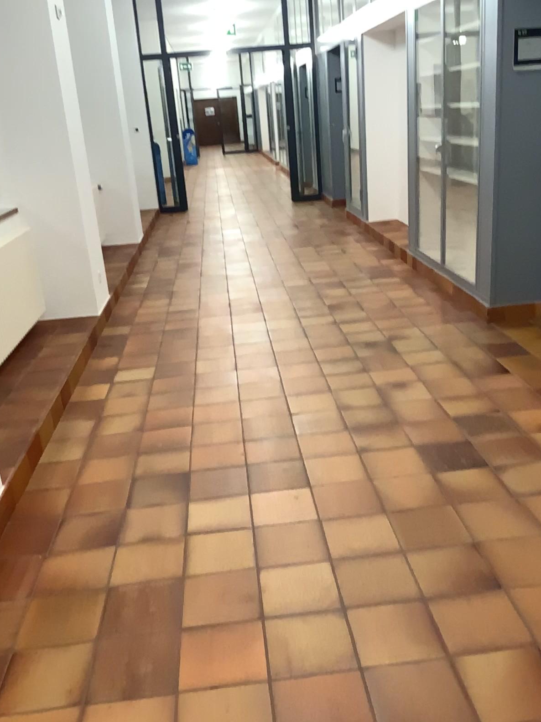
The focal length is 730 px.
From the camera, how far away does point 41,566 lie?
8.44ft

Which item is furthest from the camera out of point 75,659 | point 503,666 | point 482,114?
point 482,114

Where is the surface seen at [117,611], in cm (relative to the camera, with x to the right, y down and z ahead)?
(-48, 79, 231)

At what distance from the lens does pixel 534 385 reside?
378 cm

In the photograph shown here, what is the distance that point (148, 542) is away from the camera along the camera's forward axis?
2663 mm

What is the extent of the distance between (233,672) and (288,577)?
443mm

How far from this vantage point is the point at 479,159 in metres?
4.73

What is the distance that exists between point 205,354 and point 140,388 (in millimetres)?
617

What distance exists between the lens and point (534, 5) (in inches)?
169

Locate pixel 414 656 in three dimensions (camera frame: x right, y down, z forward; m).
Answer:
(0.40, 0.81, 2.01)

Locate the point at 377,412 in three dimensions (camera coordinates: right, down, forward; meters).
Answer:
(0.53, 0.26, 3.61)

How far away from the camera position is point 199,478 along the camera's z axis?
3113 mm

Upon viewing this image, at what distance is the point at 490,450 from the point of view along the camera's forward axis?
3.13 meters

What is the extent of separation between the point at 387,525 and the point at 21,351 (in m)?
2.76

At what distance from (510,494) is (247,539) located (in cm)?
101

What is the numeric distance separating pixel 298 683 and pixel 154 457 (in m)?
1.56

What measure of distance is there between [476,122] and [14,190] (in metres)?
3.08

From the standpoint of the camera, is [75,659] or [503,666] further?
[75,659]

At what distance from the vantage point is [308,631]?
2.15m

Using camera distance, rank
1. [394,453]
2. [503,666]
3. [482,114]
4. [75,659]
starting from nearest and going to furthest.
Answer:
1. [503,666]
2. [75,659]
3. [394,453]
4. [482,114]

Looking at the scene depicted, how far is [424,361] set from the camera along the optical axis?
4.24 metres

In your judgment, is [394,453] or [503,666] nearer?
[503,666]
